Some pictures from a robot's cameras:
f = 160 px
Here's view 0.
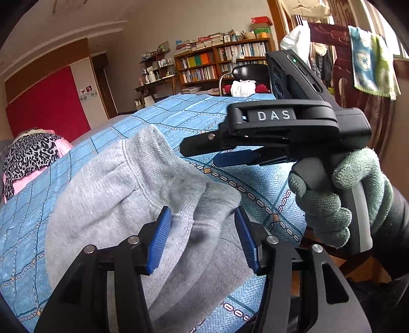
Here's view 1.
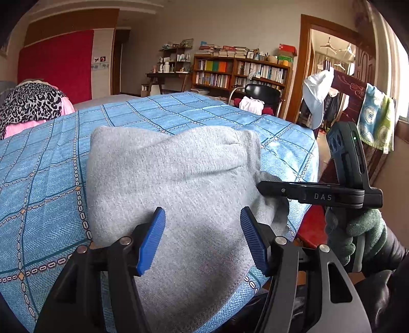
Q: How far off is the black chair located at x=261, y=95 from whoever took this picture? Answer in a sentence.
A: Relative to the camera, the black chair located at x=261, y=95 sits at a depth of 60.9 in.
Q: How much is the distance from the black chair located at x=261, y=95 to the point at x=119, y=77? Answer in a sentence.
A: In the real scene, the black chair located at x=261, y=95 and the point at x=119, y=77 are separated by 205.9 in, point to point.
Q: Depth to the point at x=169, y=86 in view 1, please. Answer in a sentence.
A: The image puts the point at x=169, y=86 in view 1 at a depth of 126.6 in.
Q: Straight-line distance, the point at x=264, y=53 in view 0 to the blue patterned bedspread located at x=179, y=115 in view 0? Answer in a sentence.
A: Measured in 3D, the distance from the point at x=264, y=53 in view 0 to the blue patterned bedspread located at x=179, y=115 in view 0 is 68.4 in.
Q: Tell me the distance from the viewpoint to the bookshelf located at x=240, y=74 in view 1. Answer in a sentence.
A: The depth at the bookshelf located at x=240, y=74 in view 1 is 77.6 in.
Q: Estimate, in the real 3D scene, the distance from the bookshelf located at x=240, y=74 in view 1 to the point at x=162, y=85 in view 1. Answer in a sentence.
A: Between the bookshelf located at x=240, y=74 in view 1 and the point at x=162, y=85 in view 1, the distance is 83.4 in.
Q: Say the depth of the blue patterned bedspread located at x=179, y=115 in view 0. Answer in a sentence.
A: The blue patterned bedspread located at x=179, y=115 in view 0 sits 22.3 in from the camera.
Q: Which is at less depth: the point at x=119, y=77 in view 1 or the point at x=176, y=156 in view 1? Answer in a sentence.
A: Between the point at x=119, y=77 in view 1 and the point at x=176, y=156 in view 1, the lens is nearest to the point at x=176, y=156 in view 1.
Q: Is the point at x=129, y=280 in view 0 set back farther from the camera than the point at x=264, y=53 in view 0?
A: No.
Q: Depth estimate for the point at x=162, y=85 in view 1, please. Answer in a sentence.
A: The camera is separated from the point at x=162, y=85 in view 1 by 130.4 in.
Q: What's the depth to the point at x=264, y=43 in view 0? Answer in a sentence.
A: The point at x=264, y=43 in view 0 sits 53.7 in from the camera.
